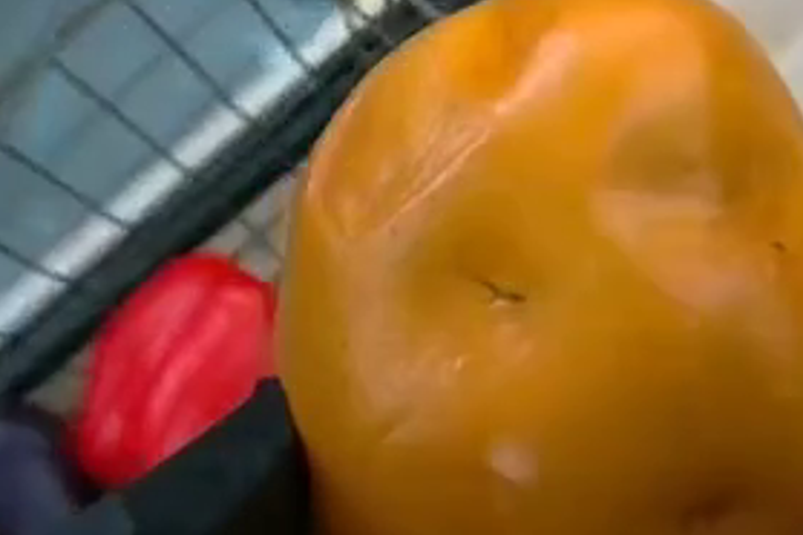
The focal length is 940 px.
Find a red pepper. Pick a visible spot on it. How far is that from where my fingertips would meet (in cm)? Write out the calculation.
Where the fingertips would meet: at (564, 419), depth ≈ 11.0 cm
Red pepper: at (177, 372), depth ≈ 28.7 cm
Ahead = object depth - fingertip depth = 28.7 - 11.0 = 17.7 cm
Right of the fingertips ≈ -10.3 cm
Down from the fingertips ≈ 1.7 cm
Straight-line distance = sqrt(ahead^2 + right^2 + down^2) = sqrt(17.7^2 + (-10.3)^2 + 1.7^2) = 20.5 cm
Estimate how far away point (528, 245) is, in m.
0.081
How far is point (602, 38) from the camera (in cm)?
8.6
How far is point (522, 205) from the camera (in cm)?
8.1
